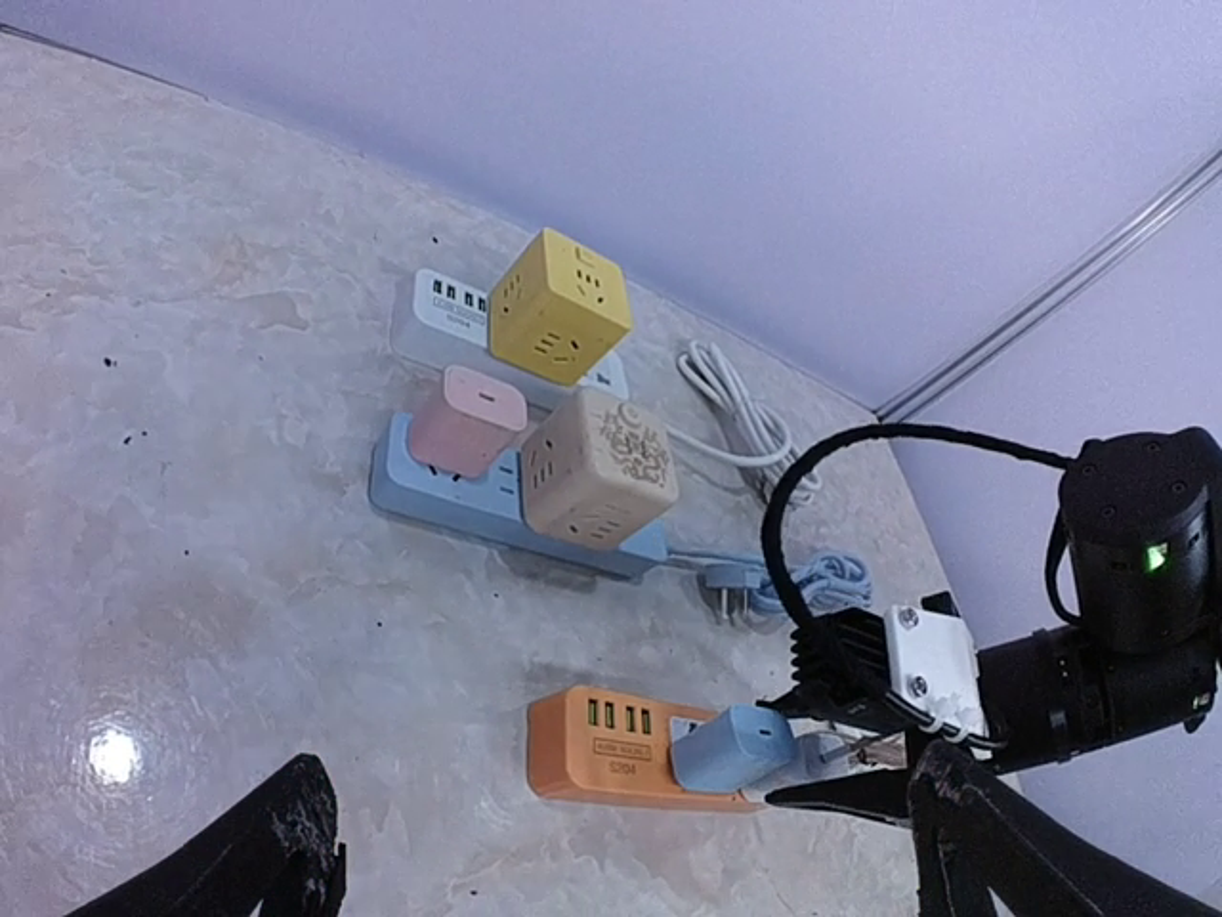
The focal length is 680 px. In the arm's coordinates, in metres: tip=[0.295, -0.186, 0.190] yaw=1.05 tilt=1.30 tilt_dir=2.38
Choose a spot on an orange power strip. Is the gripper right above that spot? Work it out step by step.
Orange power strip: pixel (600, 744)
Spot straight below the gripper: (302, 869)
Error right in the image ≈ 0.112 m
Error up in the image ≈ 0.074 m
Image right, in the arm's axes = (cos(yaw), sin(yaw)) = (cos(1.05), sin(1.05)) = (0.498, 0.867)
Image up, in the arm's axes = (-sin(yaw), cos(yaw)) = (-0.867, 0.498)
Move = error right · image right + error up · image up = 0.112 · (0.498, 0.867) + 0.074 · (-0.867, 0.498) = (-0.008, 0.134) m
Target = tip + move = (0.295, -0.186) + (-0.008, 0.134) = (0.287, -0.052) m
Distance to move = √((-0.008)² + 0.134²) = 0.134 m
Lined up (within 0.02 m)? 0.134 ≥ 0.02, so no
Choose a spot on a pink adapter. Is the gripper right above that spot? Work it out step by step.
Pink adapter: pixel (472, 415)
Spot straight below the gripper: (302, 869)
Error right in the image ≈ 0.012 m
Error up in the image ≈ 0.184 m
Image right, in the arm's axes = (cos(yaw), sin(yaw)) = (cos(1.05), sin(1.05)) = (0.498, 0.867)
Image up, in the arm's axes = (-sin(yaw), cos(yaw)) = (-0.867, 0.498)
Move = error right · image right + error up · image up = 0.012 · (0.498, 0.867) + 0.184 · (-0.867, 0.498) = (-0.154, 0.102) m
Target = tip + move = (0.295, -0.186) + (-0.154, 0.102) = (0.141, -0.084) m
Distance to move = √((-0.154)² + 0.102²) = 0.185 m
Lined up (within 0.02 m)? 0.185 ≥ 0.02, so no
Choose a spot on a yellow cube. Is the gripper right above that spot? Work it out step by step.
Yellow cube: pixel (562, 314)
Spot straight below the gripper: (302, 869)
Error right in the image ≈ 0.046 m
Error up in the image ≈ 0.274 m
Image right, in the arm's axes = (cos(yaw), sin(yaw)) = (cos(1.05), sin(1.05)) = (0.498, 0.867)
Image up, in the arm's axes = (-sin(yaw), cos(yaw)) = (-0.867, 0.498)
Move = error right · image right + error up · image up = 0.046 · (0.498, 0.867) + 0.274 · (-0.867, 0.498) = (-0.215, 0.176) m
Target = tip + move = (0.295, -0.186) + (-0.215, 0.176) = (0.080, -0.010) m
Distance to move = √((-0.215)² + 0.176²) = 0.278 m
Lined up (within 0.02 m)? 0.278 ≥ 0.02, so no
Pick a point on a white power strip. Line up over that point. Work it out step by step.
White power strip: pixel (440, 329)
Spot straight below the gripper: (302, 869)
Error right in the image ≈ -0.002 m
Error up in the image ≈ 0.278 m
Image right, in the arm's axes = (cos(yaw), sin(yaw)) = (cos(1.05), sin(1.05)) = (0.498, 0.867)
Image up, in the arm's axes = (-sin(yaw), cos(yaw)) = (-0.867, 0.498)
Move = error right · image right + error up · image up = -0.002 · (0.498, 0.867) + 0.278 · (-0.867, 0.498) = (-0.242, 0.137) m
Target = tip + move = (0.295, -0.186) + (-0.242, 0.137) = (0.053, -0.049) m
Distance to move = √((-0.242)² + 0.137²) = 0.278 m
Lined up before the move (within 0.02 m)? 0.278 ≥ 0.02, so no
